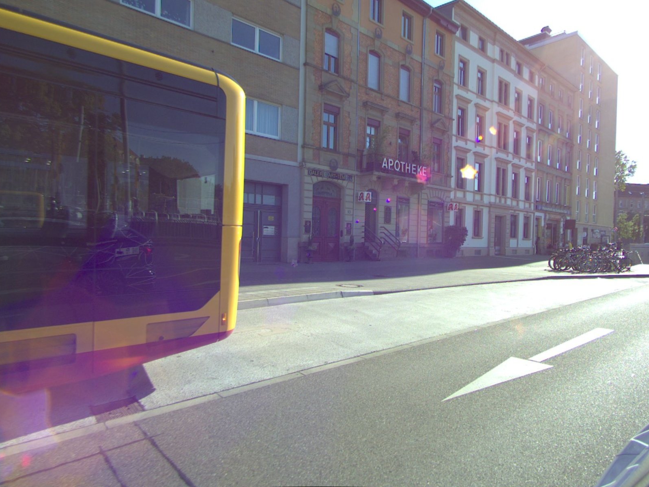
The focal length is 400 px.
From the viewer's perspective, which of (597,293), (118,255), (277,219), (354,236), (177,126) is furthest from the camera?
(354,236)

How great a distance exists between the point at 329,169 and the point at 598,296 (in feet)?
41.4

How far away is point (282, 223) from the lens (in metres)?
19.2

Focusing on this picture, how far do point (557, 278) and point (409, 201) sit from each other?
437 inches

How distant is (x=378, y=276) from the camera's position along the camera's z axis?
13.4 metres

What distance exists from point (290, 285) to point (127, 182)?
641 cm

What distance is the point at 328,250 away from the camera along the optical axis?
2070 centimetres

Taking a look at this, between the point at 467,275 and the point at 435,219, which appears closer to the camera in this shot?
the point at 467,275

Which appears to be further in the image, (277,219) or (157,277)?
(277,219)

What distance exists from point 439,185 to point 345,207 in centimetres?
841

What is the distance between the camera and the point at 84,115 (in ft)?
11.5

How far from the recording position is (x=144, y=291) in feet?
12.4

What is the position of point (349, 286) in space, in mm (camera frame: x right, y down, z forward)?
(628, 1020, 9918)

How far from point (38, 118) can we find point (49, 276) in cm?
128

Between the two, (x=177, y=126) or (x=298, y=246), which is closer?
(x=177, y=126)

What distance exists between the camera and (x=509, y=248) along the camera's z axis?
1305 inches

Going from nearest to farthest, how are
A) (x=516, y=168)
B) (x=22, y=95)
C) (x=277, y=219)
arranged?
(x=22, y=95) → (x=277, y=219) → (x=516, y=168)

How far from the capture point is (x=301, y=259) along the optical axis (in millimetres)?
19156

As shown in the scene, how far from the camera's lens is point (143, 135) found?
399 cm

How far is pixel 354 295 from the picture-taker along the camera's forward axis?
30.7ft

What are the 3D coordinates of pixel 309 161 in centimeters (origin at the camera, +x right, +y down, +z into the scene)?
(-71, -373, 1908)

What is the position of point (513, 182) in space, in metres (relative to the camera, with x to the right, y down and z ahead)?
(15.77, -4.90, 33.72)

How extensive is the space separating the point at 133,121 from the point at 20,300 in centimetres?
175
